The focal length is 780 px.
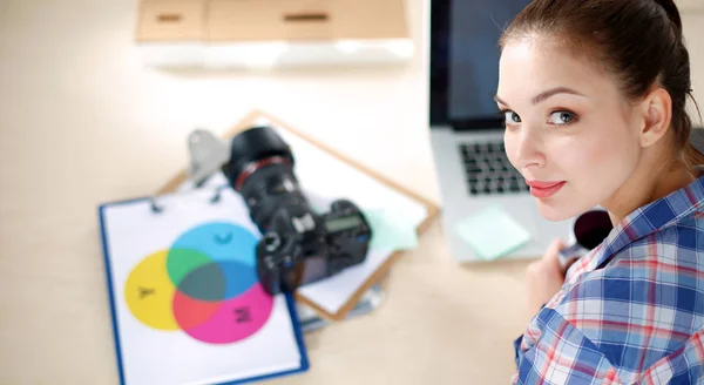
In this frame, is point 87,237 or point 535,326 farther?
point 87,237

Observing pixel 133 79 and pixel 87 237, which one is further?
pixel 133 79

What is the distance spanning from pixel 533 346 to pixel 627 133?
8.5 inches

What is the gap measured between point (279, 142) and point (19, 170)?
0.38 m

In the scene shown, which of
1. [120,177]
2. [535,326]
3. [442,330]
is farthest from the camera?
[120,177]

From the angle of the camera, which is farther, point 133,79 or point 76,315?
point 133,79

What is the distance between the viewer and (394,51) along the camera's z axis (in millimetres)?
1231

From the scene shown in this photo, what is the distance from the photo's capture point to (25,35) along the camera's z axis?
4.15 ft

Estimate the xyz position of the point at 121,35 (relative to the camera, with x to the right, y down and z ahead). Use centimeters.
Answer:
(-38, -26, 128)

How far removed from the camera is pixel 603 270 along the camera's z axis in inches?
25.4

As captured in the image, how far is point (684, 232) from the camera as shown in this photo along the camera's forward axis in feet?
2.14

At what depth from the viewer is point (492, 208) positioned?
3.35 ft

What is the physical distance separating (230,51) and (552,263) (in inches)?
24.1

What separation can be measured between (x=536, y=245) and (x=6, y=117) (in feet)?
2.55

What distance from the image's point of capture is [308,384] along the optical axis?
85cm

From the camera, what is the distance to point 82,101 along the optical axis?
1176 millimetres

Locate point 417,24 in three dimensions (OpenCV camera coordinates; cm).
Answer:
(11, -29, 133)

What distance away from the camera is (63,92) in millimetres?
1188

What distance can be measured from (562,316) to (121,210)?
1.98 feet

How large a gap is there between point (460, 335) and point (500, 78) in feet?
1.17

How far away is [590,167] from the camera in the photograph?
0.63 meters

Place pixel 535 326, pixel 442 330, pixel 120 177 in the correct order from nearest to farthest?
pixel 535 326
pixel 442 330
pixel 120 177

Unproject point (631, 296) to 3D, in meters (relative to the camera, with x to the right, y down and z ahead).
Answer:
(0.23, 0.08, 0.63)
